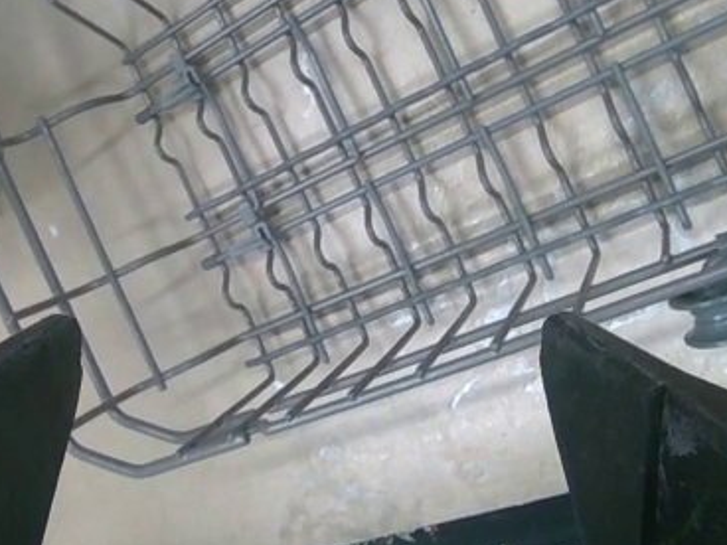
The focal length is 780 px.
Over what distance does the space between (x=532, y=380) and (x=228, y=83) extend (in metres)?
0.21

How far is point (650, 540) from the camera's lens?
0.346 feet

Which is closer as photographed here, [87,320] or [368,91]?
[368,91]

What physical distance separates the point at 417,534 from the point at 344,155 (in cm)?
20.3

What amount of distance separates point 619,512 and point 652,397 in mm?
22

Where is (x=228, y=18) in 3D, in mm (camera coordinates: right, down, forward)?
(-67, -125, 373)

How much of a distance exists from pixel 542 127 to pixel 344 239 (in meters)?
0.11

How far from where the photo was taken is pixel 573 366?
0.443ft

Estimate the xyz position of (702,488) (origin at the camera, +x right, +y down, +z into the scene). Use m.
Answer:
(0.039, 0.025, 0.091)

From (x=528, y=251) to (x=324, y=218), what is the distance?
0.10 meters

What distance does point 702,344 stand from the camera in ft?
0.84

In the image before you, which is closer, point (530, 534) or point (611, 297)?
point (611, 297)

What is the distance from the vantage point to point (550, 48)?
12.89 inches

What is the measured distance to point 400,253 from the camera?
0.37 metres

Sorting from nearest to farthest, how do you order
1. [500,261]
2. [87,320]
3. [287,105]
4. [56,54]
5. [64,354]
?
[64,354] < [500,261] < [287,105] < [56,54] < [87,320]

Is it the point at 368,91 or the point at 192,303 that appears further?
the point at 192,303

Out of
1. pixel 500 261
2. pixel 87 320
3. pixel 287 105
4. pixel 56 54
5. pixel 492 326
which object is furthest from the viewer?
pixel 87 320

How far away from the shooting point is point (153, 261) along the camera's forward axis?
16.86 inches

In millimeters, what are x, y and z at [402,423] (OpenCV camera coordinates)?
(19, 77, 399)

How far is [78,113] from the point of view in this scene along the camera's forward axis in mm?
421

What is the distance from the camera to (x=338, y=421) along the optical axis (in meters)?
0.41

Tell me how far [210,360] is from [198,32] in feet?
0.58

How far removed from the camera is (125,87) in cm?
40.6
